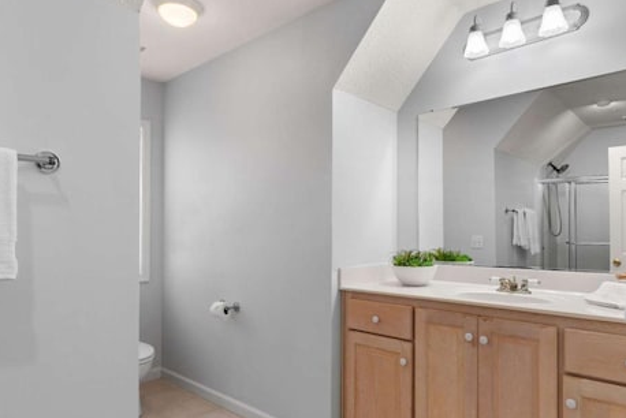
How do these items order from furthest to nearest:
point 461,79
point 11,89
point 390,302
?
1. point 461,79
2. point 390,302
3. point 11,89

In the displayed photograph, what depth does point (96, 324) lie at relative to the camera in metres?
1.25

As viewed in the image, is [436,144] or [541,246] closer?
[541,246]

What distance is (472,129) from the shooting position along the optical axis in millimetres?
2402

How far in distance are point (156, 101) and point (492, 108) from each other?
2612mm

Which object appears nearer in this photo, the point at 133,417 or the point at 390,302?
the point at 133,417

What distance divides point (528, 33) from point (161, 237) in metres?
2.95

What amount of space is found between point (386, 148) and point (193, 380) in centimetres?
219

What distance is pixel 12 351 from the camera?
111cm

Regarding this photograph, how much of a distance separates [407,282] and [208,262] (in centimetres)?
149

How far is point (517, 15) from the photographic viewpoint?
7.17 ft

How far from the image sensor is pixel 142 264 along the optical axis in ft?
11.2

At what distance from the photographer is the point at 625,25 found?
186cm

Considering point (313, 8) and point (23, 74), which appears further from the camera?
point (313, 8)

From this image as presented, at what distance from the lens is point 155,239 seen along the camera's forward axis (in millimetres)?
3495

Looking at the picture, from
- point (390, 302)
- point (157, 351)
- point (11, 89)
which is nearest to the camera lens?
point (11, 89)

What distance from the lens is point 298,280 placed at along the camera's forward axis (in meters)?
2.40

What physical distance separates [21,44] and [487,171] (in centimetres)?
216

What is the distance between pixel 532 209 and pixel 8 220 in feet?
7.22

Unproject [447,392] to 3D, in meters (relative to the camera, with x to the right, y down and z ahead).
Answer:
(0.59, 0.81, 1.77)

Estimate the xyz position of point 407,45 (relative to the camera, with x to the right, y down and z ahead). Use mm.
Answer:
(531, -899, 2356)

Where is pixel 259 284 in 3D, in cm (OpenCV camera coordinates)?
(-33, 48, 264)

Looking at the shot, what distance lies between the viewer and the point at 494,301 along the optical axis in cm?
173
